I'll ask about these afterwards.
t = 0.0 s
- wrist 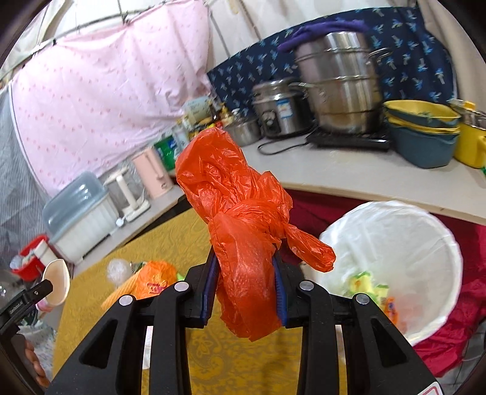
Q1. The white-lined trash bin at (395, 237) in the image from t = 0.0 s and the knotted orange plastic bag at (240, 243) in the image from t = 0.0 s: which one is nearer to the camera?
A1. the knotted orange plastic bag

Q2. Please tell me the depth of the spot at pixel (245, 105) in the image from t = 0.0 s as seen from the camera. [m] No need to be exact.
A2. 1.13 meters

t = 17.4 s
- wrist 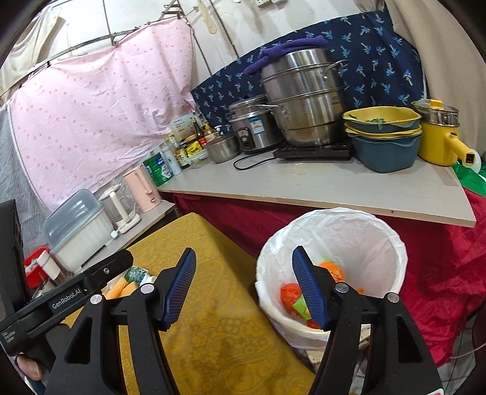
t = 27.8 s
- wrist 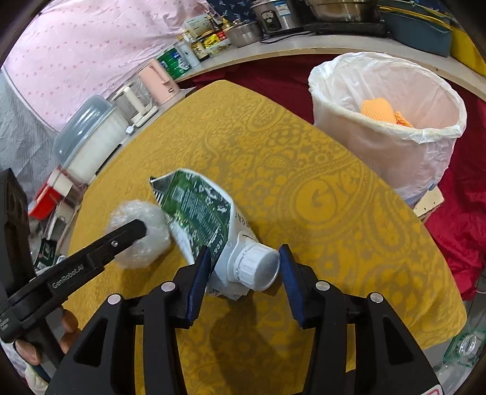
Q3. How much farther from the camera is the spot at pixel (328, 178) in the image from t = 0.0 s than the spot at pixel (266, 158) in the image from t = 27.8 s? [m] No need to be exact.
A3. 0.21 meters

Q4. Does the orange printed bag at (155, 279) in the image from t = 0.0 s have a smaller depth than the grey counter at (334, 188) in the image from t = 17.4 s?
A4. yep

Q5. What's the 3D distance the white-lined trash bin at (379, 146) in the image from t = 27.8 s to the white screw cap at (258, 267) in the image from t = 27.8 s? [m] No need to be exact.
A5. 0.17 meters

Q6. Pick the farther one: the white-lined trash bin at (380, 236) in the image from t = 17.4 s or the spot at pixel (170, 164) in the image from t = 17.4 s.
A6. the spot at pixel (170, 164) in the image from t = 17.4 s

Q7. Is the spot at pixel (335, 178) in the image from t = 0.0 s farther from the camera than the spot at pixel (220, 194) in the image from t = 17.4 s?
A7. nope

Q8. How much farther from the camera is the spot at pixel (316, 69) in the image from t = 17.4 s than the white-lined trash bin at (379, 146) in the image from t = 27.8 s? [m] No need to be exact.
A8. 0.25 meters

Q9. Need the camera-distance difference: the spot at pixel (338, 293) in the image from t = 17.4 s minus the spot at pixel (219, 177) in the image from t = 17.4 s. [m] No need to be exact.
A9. -0.70 meters

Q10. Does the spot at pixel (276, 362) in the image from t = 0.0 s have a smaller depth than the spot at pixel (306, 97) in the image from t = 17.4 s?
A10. yep

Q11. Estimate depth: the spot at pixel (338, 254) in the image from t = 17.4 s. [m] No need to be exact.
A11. 0.39 meters

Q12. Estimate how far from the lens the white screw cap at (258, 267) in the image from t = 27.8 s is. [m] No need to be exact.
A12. 0.10 meters

